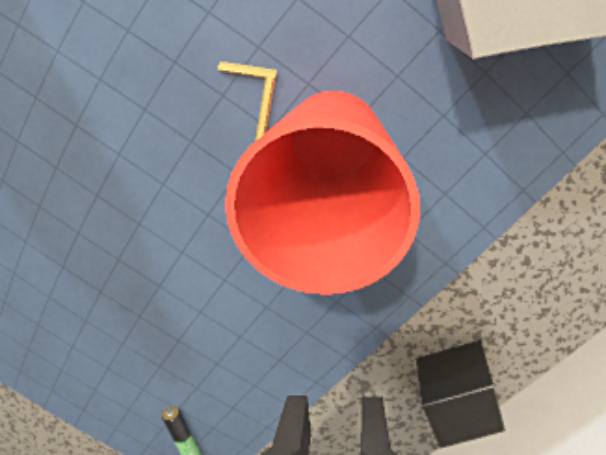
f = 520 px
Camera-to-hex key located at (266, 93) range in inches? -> 9.5 inches
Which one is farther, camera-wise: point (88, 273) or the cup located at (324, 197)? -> point (88, 273)
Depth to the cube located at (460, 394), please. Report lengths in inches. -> 10.6 inches
